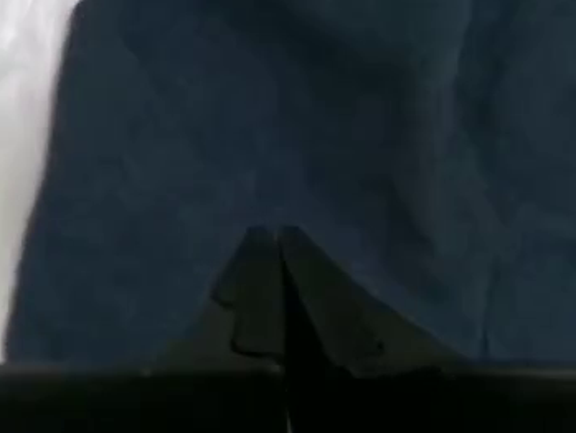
Estimate how much forward motion is left before the fingertips draw level with the navy cloth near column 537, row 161. Use a full sentence.
=> Counting only the direction the gripper points, the navy cloth is ahead of the jaw tips by 105 millimeters.
Do we move right or left to line up with the navy cloth? Use a full sentence.
=> In the photo, the navy cloth is found to the right of the gripper.
